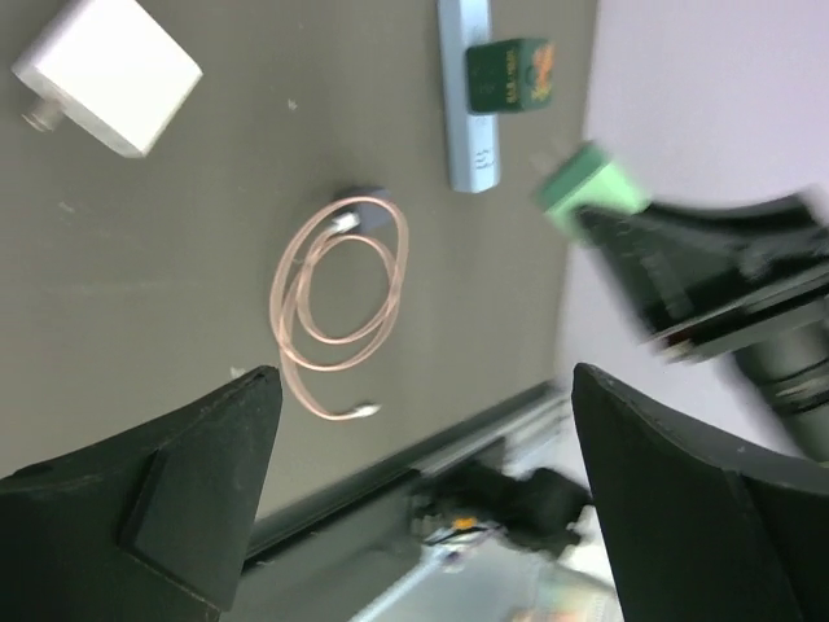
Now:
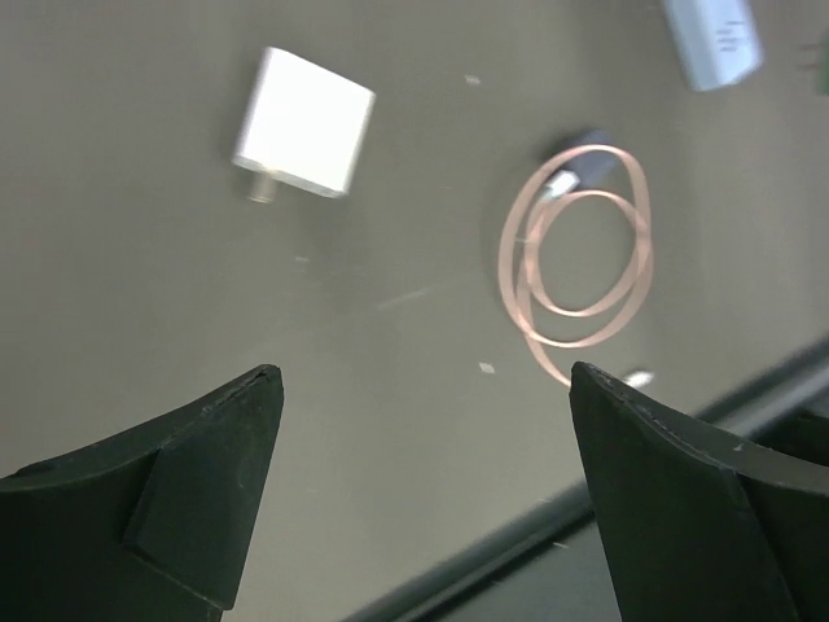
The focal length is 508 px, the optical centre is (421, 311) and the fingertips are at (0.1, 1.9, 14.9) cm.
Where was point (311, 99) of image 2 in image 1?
[138, 48]
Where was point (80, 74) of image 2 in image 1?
out of view
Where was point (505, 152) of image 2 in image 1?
[304, 179]
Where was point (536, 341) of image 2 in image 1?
[288, 357]
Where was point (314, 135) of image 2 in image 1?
[131, 84]
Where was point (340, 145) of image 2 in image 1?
[155, 106]
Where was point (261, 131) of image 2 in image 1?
[69, 52]
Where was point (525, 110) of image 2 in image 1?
[329, 150]
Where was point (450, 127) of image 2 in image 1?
[261, 136]
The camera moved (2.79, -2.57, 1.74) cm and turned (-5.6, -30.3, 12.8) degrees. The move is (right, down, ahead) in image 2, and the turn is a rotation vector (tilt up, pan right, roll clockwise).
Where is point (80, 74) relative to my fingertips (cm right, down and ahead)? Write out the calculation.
Same point in image 1: out of view, so can't triangulate
Estimated depth ≈ 23.5 cm
Right of the camera ≈ -16.0 cm
Down from the camera ≈ -11.1 cm
From the fingertips = (right, down, depth) - fingertips = (-16.0, -11.1, 23.5) - (0.1, 1.9, 14.9) = (-16.1, -13.0, 8.6) cm
Between the fingers? no
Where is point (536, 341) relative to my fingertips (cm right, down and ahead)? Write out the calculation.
Same point in image 1: (288, 357)
Lens distortion: small
With the camera's turn undone = (288, 357) rotated by (5.6, 30.3, -12.8) degrees = (569, 304)
Shift in y = 304 - 341 = -37 px
Pixels from centre = 304 - 311 = -7 px
Depth = (focal length · move down - pixels from centre · move ahead) / shift = (508 · (-2.57) - (-7) · 1.74) / (-37) = (-1305.56 - (-12.18)) / (-37) = -1293.38 / (-37) = 35.0 cm
Right of the camera = (x - centre x) · depth / focal length = (536 - 421) · 35.0 / 508 = 7.9 cm
Down from the camera = (y - centre y) · depth / focal length = (341 - 311) · 35.0 / 508 = 2.1 cm
From the fingertips = (right, down, depth) - fingertips = (7.9, 2.1, 35.0) - (0.1, 1.9, 14.9) = (7.8, 0.2, 20.1) cm
Between the fingers? no
